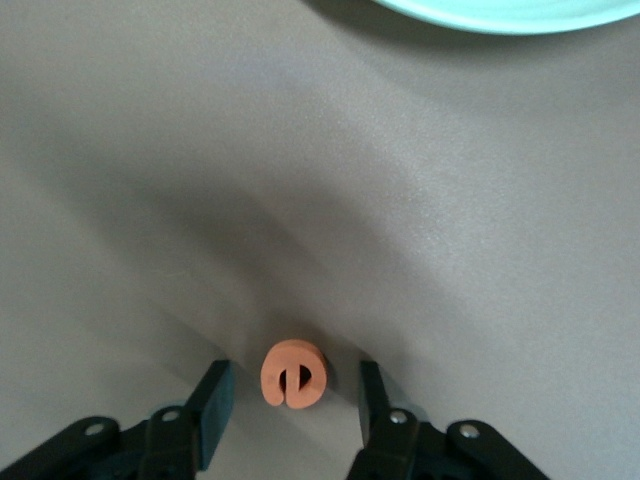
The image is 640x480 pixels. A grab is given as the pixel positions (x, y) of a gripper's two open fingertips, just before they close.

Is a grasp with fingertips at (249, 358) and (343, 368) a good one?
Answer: Yes

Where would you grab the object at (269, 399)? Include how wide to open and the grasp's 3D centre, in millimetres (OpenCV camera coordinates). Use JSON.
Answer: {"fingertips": [[236, 366], [355, 373]], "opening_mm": 46, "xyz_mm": [-11, 50, 151]}

